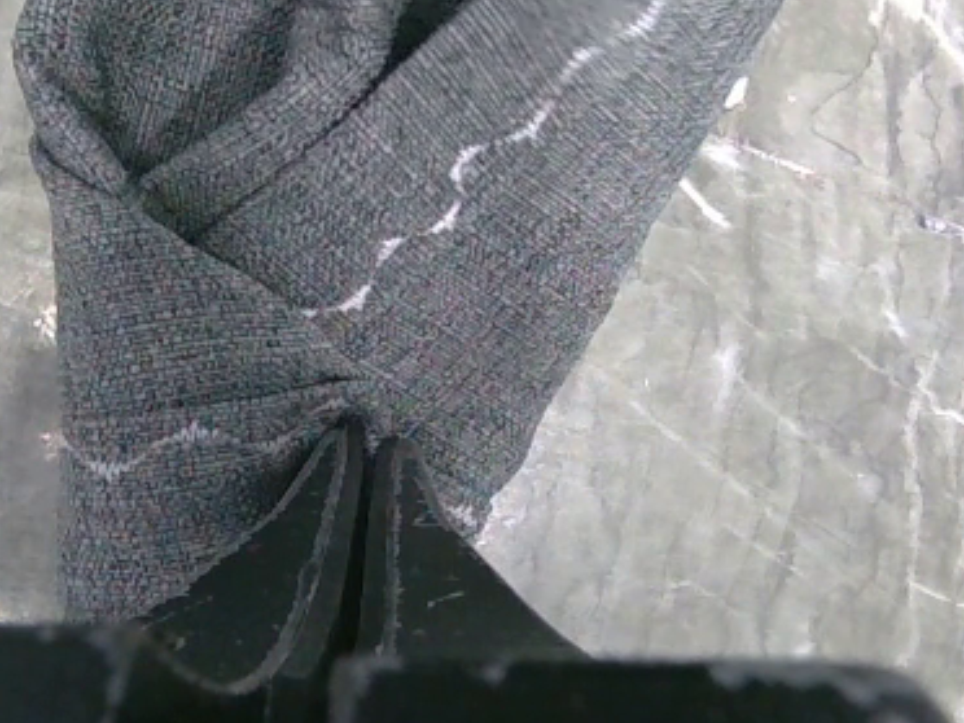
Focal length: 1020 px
sensor-to-grey cloth at (x=402, y=6) distance	142 mm
the grey cloth at (x=402, y=6) sideways distance from gripper	3 mm right
